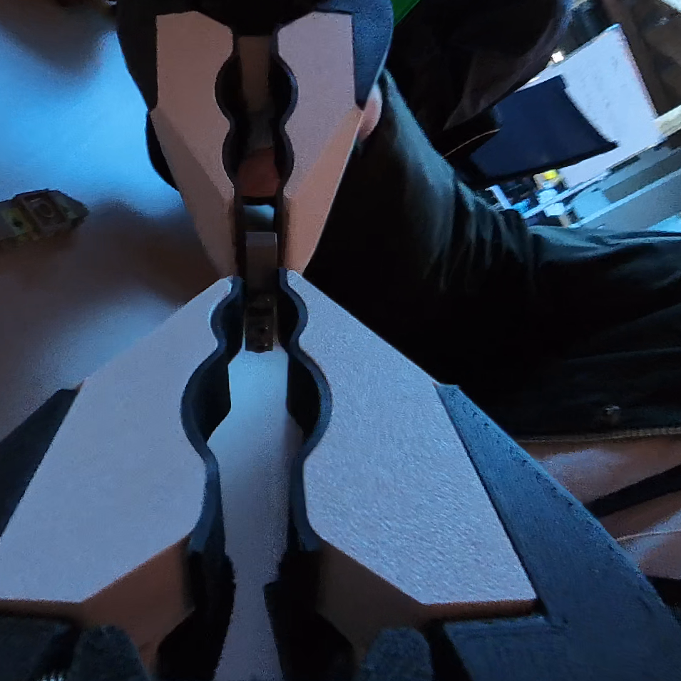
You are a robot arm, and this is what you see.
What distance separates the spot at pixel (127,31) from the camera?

17.7 cm

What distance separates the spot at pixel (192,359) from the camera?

10.0 cm

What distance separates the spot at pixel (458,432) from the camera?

9.0 cm

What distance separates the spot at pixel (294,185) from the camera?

15.9 cm

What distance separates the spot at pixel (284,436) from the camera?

27.9 cm

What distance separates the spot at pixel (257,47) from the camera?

20.6 cm

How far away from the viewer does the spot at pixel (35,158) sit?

21.5 cm

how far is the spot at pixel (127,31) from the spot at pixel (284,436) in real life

18.3 cm

